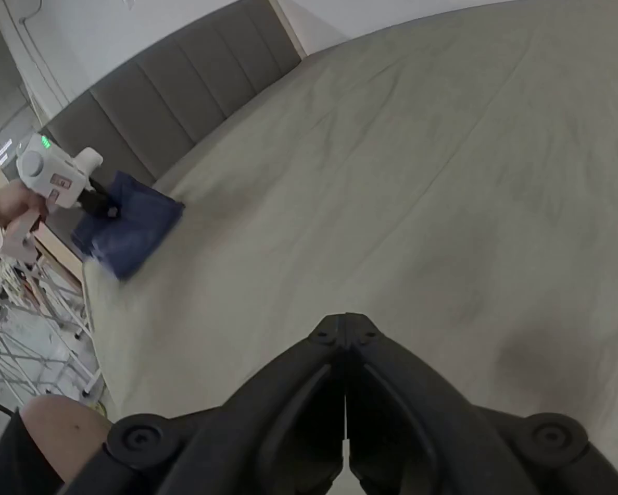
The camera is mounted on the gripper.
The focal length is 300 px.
closest to lens, the spot at [276, 128] or the spot at [273, 334]: spot at [273, 334]
est. distance the spot at [273, 334] to the spot at [250, 93] (millimetres): 963
the spot at [245, 147] depth (millimetres): 556
depth to the spot at [250, 93] (millimetres): 949
lens-to-spot at [260, 87] distance (millimetres): 969
